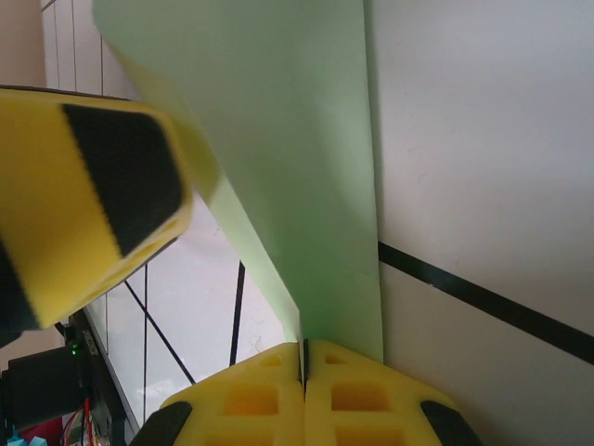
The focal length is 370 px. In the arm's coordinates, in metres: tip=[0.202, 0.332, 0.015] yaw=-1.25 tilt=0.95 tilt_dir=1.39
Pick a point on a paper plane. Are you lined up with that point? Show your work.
Paper plane: pixel (297, 167)
Going straight down, the gripper lands at: (326, 354)
Gap right in the picture ≈ -0.004 m
Gap up in the picture ≈ 0.050 m
Picture right, in the arm's axes = (cos(yaw), sin(yaw)) = (cos(-1.25), sin(-1.25)) = (0.315, -0.949)
Picture up, in the arm's axes = (-sin(yaw), cos(yaw)) = (0.949, 0.315)
Move = gap right * picture right + gap up * picture up = -0.004 * (0.315, -0.949) + 0.050 * (0.949, 0.315) = (0.046, 0.020) m
New position = tip + move = (0.202, 0.332) + (0.046, 0.020) = (0.248, 0.352) m
Distance to move = sqrt(0.046^2 + 0.020^2) = 0.050 m
Lined up (within 0.02 m)? 0.050 >= 0.02, so no
